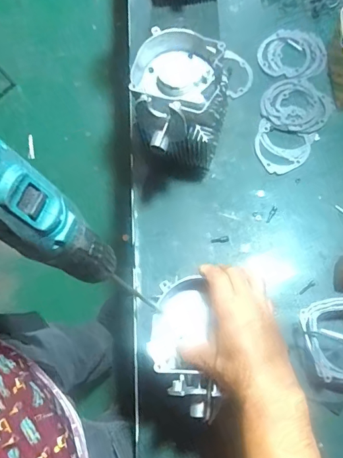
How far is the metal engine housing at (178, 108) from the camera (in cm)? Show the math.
Endpoints: (182, 28), (182, 166)
Real size: about 21.8 cm
Size in the image = 166 - 28 = 138 px
Focal length: about 410 px
Depth = focal length * real size / size in the image = 410 * 21.8 / 138 = 64.8 cm
